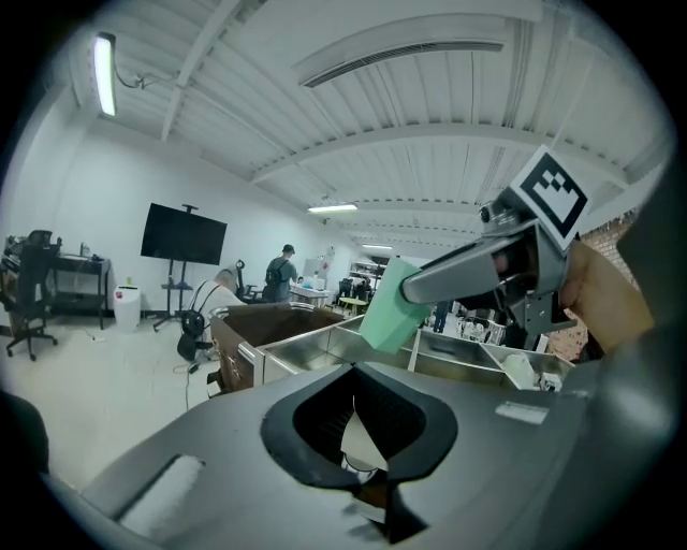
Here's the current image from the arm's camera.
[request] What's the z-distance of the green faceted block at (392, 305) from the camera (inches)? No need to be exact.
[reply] 6
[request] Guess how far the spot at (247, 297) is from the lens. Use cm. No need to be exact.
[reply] 280
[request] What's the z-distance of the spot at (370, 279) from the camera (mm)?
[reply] 4386
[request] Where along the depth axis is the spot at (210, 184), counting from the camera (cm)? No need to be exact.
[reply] 208
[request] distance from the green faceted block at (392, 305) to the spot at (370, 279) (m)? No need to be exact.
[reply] 4.28
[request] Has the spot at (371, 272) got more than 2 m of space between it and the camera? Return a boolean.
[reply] true
